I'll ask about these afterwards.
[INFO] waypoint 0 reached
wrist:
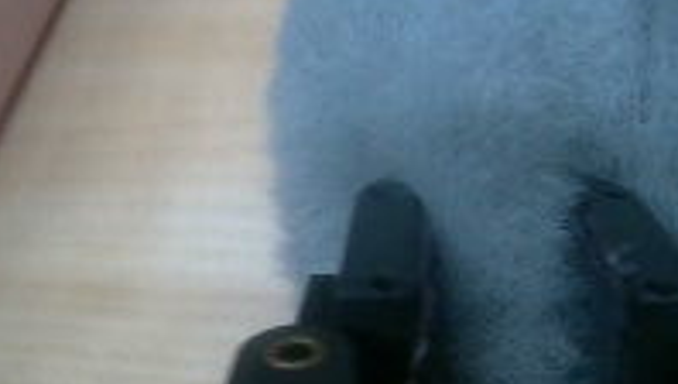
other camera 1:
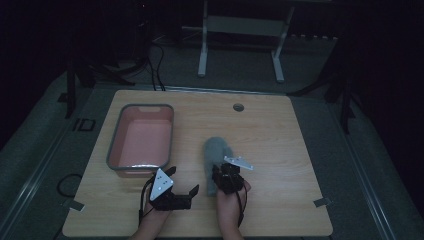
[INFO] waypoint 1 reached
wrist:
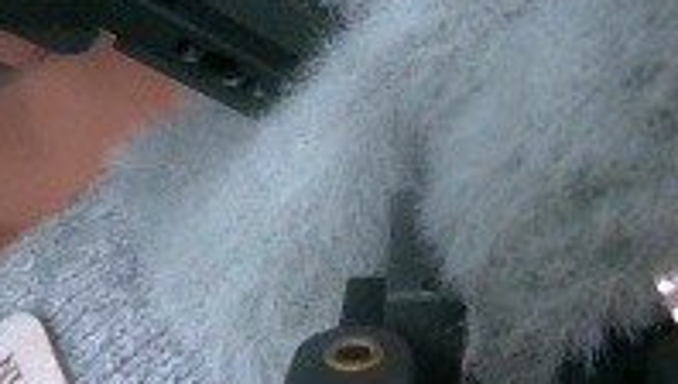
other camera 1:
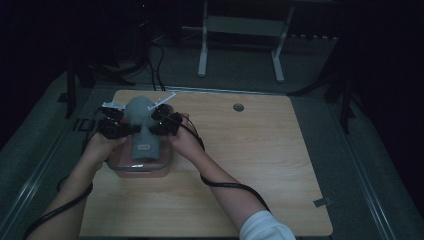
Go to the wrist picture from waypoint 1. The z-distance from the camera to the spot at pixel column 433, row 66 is 88 millimeters.
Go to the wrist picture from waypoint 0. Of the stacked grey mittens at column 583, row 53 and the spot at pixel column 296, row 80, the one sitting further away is the spot at pixel column 296, row 80.
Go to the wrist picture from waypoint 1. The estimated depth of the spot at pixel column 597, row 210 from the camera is 71 millimeters.
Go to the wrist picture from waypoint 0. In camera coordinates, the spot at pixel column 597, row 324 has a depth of 86 millimeters.
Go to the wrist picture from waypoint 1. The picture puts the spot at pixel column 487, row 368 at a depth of 80 millimeters.
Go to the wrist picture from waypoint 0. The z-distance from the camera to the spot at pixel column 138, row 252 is 199 millimeters.
